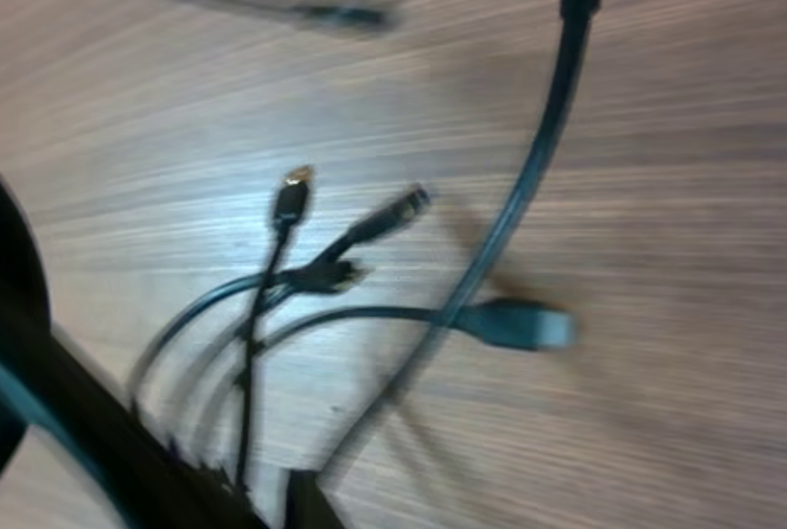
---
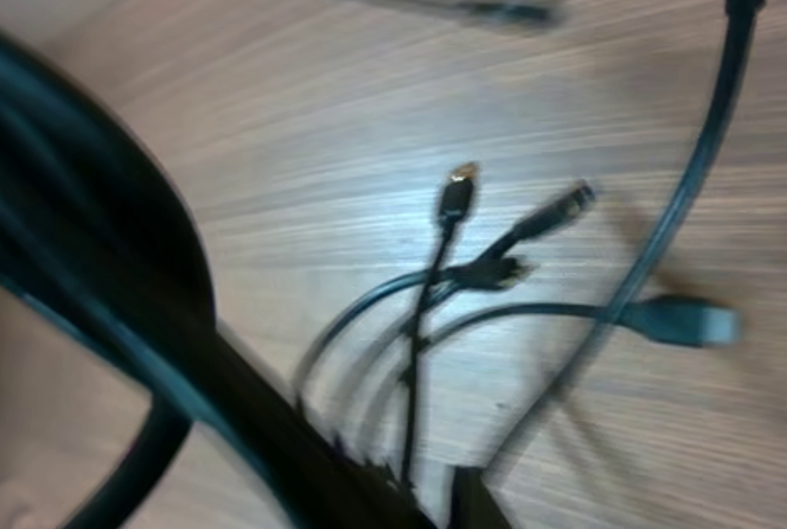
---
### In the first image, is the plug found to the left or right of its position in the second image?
Left.

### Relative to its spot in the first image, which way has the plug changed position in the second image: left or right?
Right.

